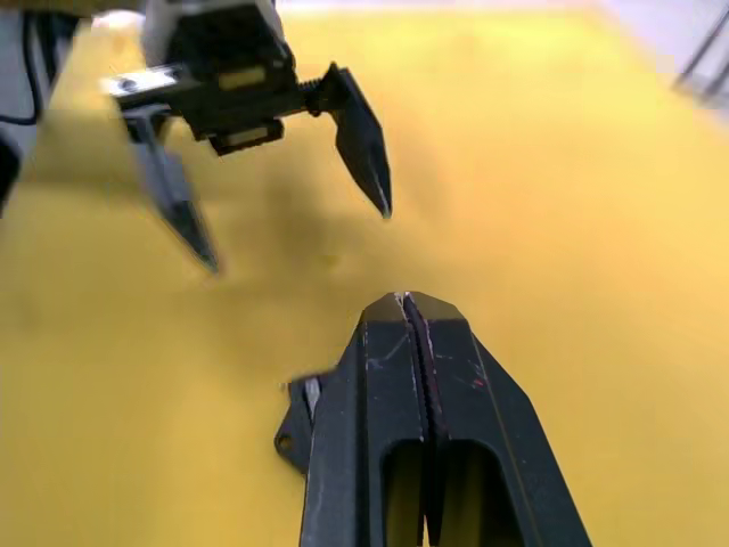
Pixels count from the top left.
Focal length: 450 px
the point at (x=406, y=351) range from camera (cm): 7.0
the point at (x=168, y=179) range from camera (cm): 16.9
the point at (x=49, y=138) range from camera (cm): 29.5
